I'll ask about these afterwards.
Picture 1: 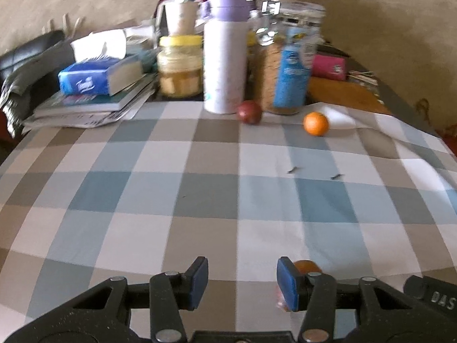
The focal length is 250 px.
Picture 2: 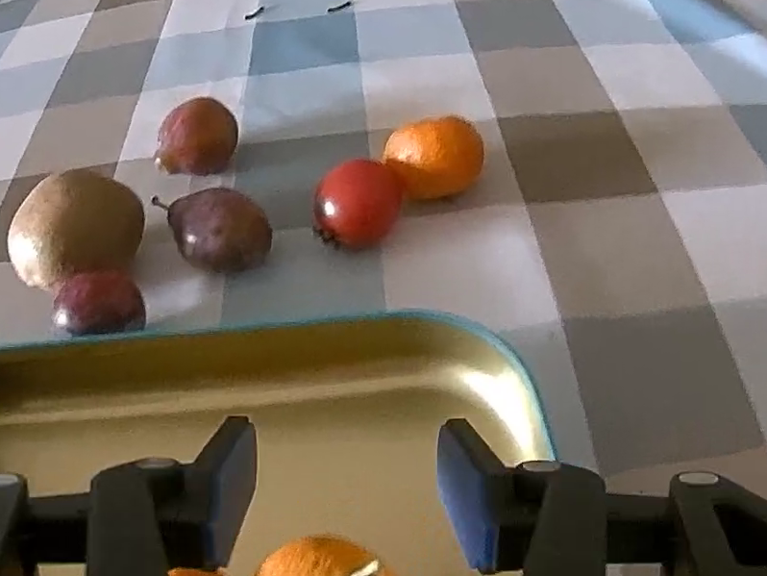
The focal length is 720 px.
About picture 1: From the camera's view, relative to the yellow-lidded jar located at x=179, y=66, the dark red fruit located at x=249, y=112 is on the right.
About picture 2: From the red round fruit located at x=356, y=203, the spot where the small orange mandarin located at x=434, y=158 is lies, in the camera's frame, 1.2 in to the right, 0.7 in up and 0.3 in forward.
